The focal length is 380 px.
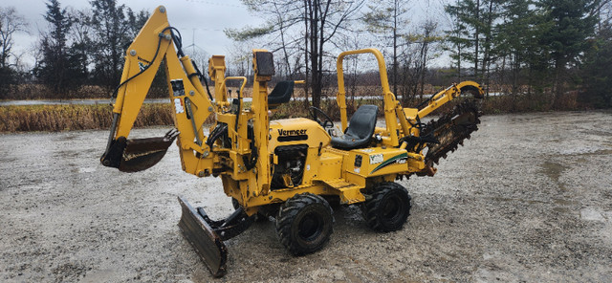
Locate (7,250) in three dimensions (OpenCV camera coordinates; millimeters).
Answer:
(-3696, 1354, 4672)

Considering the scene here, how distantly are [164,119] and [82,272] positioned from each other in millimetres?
12244

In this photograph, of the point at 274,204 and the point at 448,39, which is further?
the point at 448,39

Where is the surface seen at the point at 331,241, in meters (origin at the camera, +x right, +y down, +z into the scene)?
(0.33, 1.29, 4.87)

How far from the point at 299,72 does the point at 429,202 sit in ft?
36.2

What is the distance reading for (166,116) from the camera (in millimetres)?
15719

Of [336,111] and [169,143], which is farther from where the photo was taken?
[336,111]

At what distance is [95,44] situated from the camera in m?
34.3

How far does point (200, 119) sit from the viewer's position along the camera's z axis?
14.1 ft

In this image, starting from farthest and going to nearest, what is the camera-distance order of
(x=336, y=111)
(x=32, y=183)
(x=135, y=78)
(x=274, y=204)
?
(x=336, y=111) → (x=32, y=183) → (x=274, y=204) → (x=135, y=78)

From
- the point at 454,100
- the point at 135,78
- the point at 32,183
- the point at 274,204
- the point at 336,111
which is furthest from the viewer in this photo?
the point at 454,100

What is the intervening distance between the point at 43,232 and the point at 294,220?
367cm

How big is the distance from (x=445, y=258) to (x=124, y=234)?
4161 mm

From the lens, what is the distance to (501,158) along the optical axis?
384 inches

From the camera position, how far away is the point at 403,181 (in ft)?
25.3

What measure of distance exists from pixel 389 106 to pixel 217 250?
2.93 meters

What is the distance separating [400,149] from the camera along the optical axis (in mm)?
5332

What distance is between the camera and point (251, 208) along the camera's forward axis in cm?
464

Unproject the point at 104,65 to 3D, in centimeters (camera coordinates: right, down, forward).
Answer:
(-1804, -681, 3384)

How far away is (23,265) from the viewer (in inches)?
170

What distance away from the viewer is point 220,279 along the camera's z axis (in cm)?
394

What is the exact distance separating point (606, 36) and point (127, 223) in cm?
2906

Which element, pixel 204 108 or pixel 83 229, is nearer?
pixel 204 108
